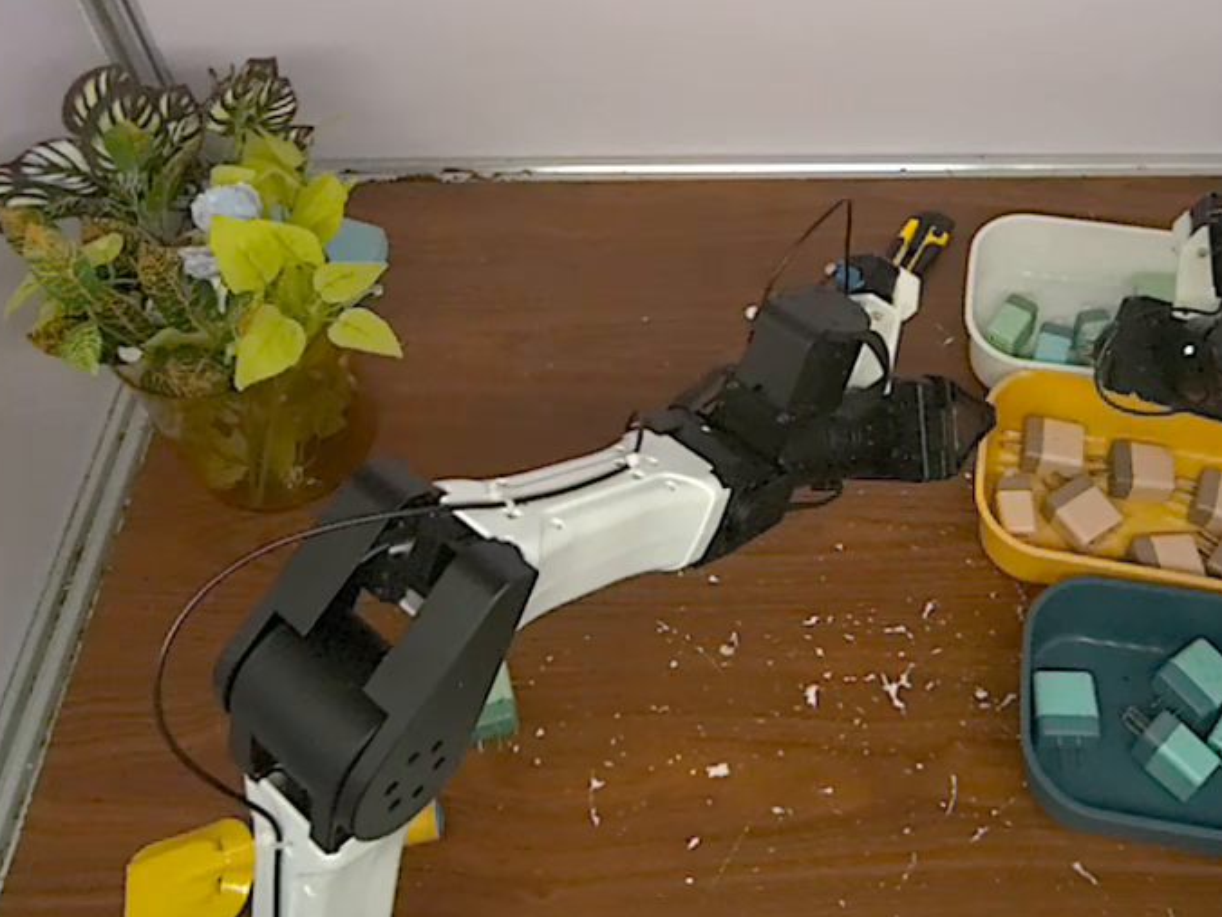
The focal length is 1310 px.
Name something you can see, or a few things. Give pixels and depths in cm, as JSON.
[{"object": "teal plug", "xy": [1179, 760], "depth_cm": 83.7}, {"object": "artificial plant in amber vase", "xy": [214, 274], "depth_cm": 82.1}]
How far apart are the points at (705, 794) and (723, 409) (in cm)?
28.8
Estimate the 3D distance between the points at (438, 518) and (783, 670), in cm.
44.1
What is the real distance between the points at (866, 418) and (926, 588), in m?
0.22
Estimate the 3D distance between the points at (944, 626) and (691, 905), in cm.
25.7
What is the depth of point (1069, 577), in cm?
91.4
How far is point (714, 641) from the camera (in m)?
0.94
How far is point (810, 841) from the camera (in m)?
0.85
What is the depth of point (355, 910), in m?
0.59
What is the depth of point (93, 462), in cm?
109.7
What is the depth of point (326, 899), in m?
0.56
